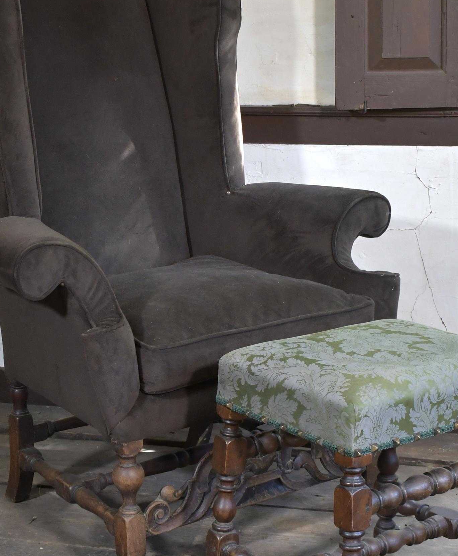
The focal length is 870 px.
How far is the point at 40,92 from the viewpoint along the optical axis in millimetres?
2081

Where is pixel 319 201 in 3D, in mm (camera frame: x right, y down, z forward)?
(207, -175, 2004)

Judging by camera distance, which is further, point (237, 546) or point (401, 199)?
point (401, 199)

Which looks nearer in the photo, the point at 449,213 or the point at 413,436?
the point at 413,436

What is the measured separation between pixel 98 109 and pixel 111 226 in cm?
29

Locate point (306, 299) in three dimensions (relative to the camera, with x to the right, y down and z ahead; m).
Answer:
(0.16, 0.05, 1.83)

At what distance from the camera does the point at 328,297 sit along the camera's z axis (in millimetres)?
1858

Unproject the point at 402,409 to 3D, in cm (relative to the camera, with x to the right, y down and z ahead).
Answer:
(27, 21, 138)

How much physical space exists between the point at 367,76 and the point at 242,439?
124cm

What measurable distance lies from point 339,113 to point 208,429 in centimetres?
96

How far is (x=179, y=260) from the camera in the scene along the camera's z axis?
7.45 ft

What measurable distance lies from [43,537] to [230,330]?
2.10 ft

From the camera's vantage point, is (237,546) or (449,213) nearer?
(237,546)

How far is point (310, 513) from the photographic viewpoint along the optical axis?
1.99 m

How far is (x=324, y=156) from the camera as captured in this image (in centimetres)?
252

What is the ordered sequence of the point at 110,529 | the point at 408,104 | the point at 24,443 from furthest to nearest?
the point at 408,104 > the point at 24,443 > the point at 110,529

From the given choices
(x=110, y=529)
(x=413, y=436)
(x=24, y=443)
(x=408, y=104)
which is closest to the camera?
(x=413, y=436)

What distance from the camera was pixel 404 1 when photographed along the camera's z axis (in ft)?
7.76

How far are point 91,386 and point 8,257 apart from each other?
28cm

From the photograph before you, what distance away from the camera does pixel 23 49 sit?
1.88m

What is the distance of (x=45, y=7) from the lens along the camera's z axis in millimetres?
2110

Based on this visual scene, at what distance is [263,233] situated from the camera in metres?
2.09

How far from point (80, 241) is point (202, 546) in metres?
0.76
